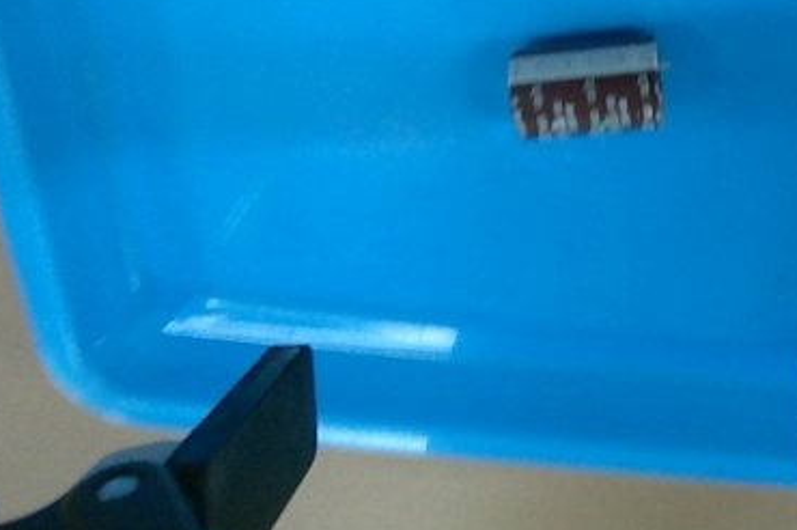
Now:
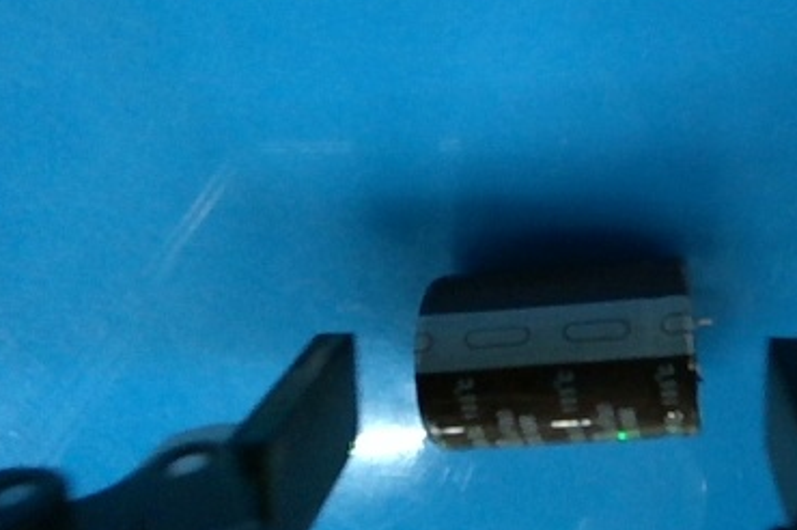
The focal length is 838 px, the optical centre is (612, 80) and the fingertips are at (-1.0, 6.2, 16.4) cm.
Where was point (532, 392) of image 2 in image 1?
[572, 93]
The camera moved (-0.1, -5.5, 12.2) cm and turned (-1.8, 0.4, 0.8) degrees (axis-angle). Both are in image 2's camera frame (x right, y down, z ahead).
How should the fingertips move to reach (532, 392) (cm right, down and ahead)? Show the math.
Same point in image 1: (572, 93)
Lens distortion: small
Without the rotation = (572, 93) rotated by (1.8, -0.4, -0.8) degrees = (566, 67)
Parallax in y = 67 - 392 = -325 px
Pixels from centre = 67 - 80 = -13 px
Depth = (focal length * move down - pixels from centre * move ahead) / parallax = (838 * (-5.5) - (-13) * 12.2) / (-325) = (-4609 - (-158.6)) / (-325) = -4450.4 / (-325) = 13.7 cm
Right of the camera = (x - centre x) * depth / focal length = (532 - 612) * 13.7 / 838 = -1.3 cm
Down from the camera = (y - centre y) * depth / focal length = (392 - 80) * 13.7 / 838 = 5.1 cm
Offset = (right, down, depth) - fingertips = (-1.3, 5.1, 13.7) - (-1.0, 6.2, 16.4) = (-0.3, -1.1, -2.7) cm
Between the fingers? maybe
